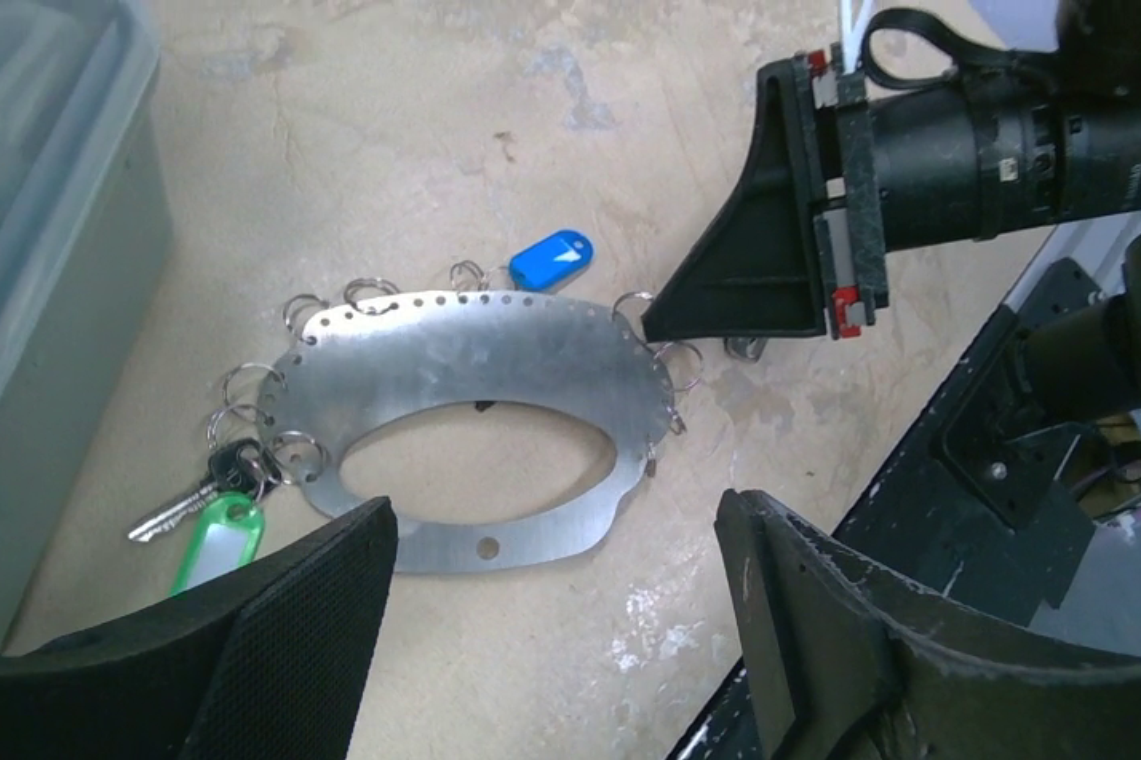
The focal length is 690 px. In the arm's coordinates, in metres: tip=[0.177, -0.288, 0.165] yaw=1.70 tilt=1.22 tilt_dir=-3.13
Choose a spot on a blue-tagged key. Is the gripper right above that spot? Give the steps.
Blue-tagged key: pixel (552, 262)
Spot straight below the gripper: (467, 569)
Error right in the picture ≈ 0.027 m
Error up in the picture ≈ 0.142 m
Picture right, in the arm's axes = (cos(yaw), sin(yaw)) = (cos(1.70), sin(1.70)) = (-0.129, 0.992)
Picture up, in the arm's axes = (-sin(yaw), cos(yaw)) = (-0.992, -0.129)
Move = error right × picture right + error up × picture up = 0.027 × (-0.129, 0.992) + 0.142 × (-0.992, -0.129) = (-0.144, 0.008) m
Goal = tip + move = (0.177, -0.288) + (-0.144, 0.008) = (0.033, -0.280) m
Distance to move = √((-0.144)² + 0.008²) = 0.144 m
Lined up (within 0.02 m)? 0.144 ≥ 0.02, so no
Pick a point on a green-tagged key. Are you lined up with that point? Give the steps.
Green-tagged key: pixel (230, 522)
Spot straight below the gripper: (467, 569)
Error right in the picture ≈ -0.090 m
Error up in the picture ≈ 0.013 m
Picture right, in the arm's axes = (cos(yaw), sin(yaw)) = (cos(1.70), sin(1.70)) = (-0.129, 0.992)
Picture up, in the arm's axes = (-sin(yaw), cos(yaw)) = (-0.992, -0.129)
Move = error right × picture right + error up × picture up = -0.090 × (-0.129, 0.992) + 0.013 × (-0.992, -0.129) = (-0.001, -0.091) m
Goal = tip + move = (0.177, -0.288) + (-0.001, -0.091) = (0.176, -0.379) m
Distance to move = √((-0.001)² + (-0.091)²) = 0.091 m
Lined up (within 0.02 m)? 0.091 ≥ 0.02, so no
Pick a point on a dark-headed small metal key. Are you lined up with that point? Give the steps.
Dark-headed small metal key: pixel (235, 462)
Spot straight below the gripper: (467, 569)
Error right in the picture ≈ -0.093 m
Error up in the picture ≈ 0.036 m
Picture right, in the arm's axes = (cos(yaw), sin(yaw)) = (cos(1.70), sin(1.70)) = (-0.129, 0.992)
Picture up, in the arm's axes = (-sin(yaw), cos(yaw)) = (-0.992, -0.129)
Move = error right × picture right + error up × picture up = -0.093 × (-0.129, 0.992) + 0.036 × (-0.992, -0.129) = (-0.024, -0.097) m
Goal = tip + move = (0.177, -0.288) + (-0.024, -0.097) = (0.153, -0.385) m
Distance to move = √((-0.024)² + (-0.097)²) = 0.100 m
Lined up (within 0.02 m)? 0.100 ≥ 0.02, so no
